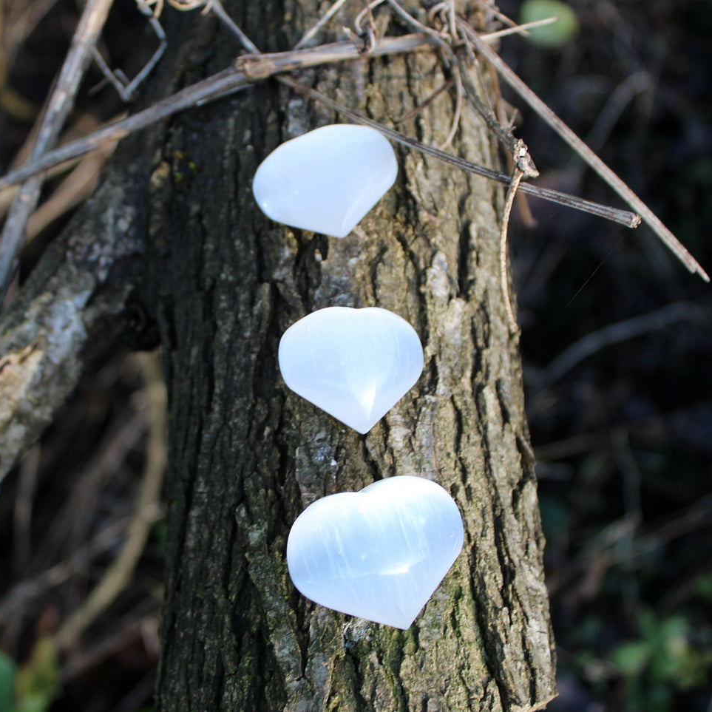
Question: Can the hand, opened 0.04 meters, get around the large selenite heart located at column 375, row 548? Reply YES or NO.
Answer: NO

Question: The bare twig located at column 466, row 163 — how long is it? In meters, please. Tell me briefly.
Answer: 0.137 meters.

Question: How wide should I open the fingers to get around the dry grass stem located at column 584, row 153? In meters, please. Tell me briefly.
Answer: About 0.004 meters.

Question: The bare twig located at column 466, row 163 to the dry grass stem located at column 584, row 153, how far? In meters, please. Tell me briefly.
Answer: Just about 0.051 meters.

